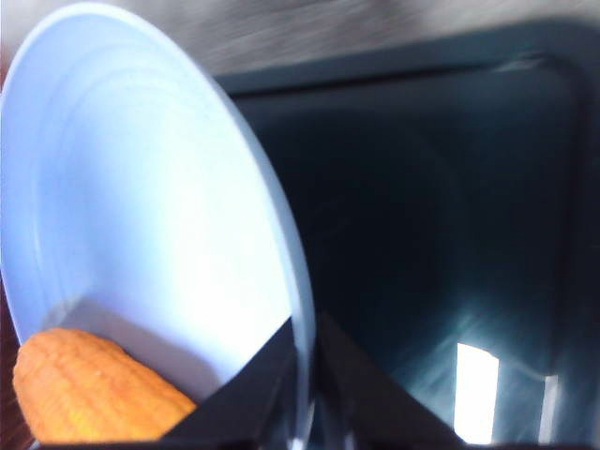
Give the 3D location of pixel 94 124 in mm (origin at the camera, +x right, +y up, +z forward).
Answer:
(-90, 42, 179)

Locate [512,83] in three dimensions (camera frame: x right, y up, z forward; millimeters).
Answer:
(65, 44, 134)

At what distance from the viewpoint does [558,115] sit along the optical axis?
127 mm

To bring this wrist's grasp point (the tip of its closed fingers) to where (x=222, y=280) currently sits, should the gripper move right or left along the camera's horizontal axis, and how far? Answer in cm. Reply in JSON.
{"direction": "left", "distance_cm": 3.3}

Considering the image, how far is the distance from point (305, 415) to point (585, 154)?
0.348 ft

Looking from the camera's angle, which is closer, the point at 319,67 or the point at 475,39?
the point at 475,39

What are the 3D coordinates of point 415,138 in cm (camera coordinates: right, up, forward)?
(3.9, 3.1, 15.4)

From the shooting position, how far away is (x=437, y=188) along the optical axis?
0.15 m

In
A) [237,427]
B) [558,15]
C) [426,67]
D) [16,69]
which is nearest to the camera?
[237,427]

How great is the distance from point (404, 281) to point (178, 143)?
9.8 centimetres

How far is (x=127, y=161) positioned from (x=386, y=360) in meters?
0.13

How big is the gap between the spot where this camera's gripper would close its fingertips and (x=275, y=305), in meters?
0.02

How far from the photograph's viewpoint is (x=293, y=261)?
0.337 feet

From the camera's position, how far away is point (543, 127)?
0.426 feet

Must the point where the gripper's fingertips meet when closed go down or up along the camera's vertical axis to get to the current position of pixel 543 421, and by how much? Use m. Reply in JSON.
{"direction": "down", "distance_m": 0.032}

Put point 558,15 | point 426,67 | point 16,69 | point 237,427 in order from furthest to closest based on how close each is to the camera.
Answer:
point 16,69
point 426,67
point 558,15
point 237,427

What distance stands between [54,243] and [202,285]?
0.338 ft

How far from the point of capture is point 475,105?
5.56 inches

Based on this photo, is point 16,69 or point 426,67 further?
point 16,69

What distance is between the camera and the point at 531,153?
0.13 meters

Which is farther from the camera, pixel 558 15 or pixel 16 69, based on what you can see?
pixel 16 69

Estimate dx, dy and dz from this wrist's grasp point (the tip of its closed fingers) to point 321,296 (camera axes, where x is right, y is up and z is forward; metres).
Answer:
(0.005, -0.001, 0.056)

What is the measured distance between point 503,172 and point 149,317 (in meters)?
0.15

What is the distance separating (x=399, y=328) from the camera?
0.16 meters

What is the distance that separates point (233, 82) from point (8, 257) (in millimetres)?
145

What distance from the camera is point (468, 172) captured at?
0.471 feet

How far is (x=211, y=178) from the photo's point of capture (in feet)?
0.50
